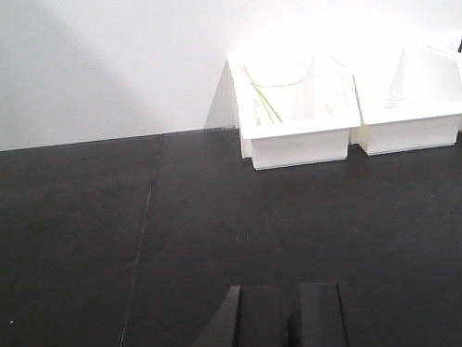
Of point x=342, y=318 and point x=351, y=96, point x=351, y=96 is lower.
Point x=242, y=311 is 184 millimeters above the table.
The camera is 252 millimeters above the table.
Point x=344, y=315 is 184 millimeters above the table.
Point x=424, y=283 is 0 millimeters above the table.
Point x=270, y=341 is 185 millimeters above the table.
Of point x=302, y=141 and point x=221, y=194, point x=302, y=141 is higher.
